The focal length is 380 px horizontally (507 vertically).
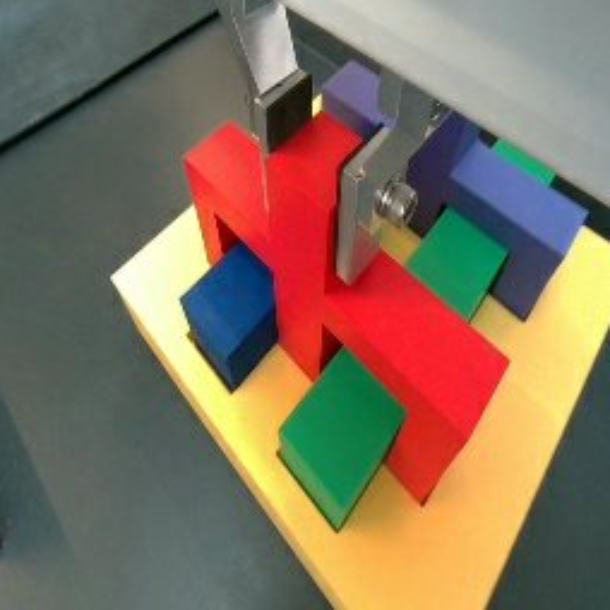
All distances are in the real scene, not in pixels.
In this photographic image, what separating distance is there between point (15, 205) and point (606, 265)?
45.2cm

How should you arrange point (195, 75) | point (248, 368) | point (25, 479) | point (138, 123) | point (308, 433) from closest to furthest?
point (308, 433) < point (248, 368) < point (25, 479) < point (138, 123) < point (195, 75)

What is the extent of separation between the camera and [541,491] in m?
0.23

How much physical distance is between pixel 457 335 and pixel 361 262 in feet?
0.13

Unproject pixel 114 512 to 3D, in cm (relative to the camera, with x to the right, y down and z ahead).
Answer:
(-11.4, 9.3, 22.0)

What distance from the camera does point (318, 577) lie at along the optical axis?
0.592ft

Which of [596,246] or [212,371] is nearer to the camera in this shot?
[212,371]

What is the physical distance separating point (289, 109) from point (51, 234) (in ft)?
0.90

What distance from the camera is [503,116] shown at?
0.07 metres

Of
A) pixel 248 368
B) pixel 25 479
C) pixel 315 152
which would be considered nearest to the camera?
pixel 315 152

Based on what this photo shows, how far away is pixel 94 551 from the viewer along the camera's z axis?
21.1cm

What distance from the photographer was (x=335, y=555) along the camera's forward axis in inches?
6.40

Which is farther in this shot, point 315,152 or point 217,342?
point 217,342

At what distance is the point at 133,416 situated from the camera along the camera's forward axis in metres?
0.24

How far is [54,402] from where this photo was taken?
9.75 inches

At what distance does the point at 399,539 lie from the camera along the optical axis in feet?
0.54

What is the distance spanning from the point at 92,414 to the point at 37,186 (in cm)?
19.1

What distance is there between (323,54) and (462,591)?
403mm

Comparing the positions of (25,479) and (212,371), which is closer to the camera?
(212,371)

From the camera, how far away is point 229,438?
0.18 metres

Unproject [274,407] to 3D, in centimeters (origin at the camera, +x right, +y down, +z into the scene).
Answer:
(-1.5, 3.9, 19.2)

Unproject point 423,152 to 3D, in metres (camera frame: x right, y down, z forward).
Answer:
(0.066, -0.064, 0.210)

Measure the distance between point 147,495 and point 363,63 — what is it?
1.167 feet
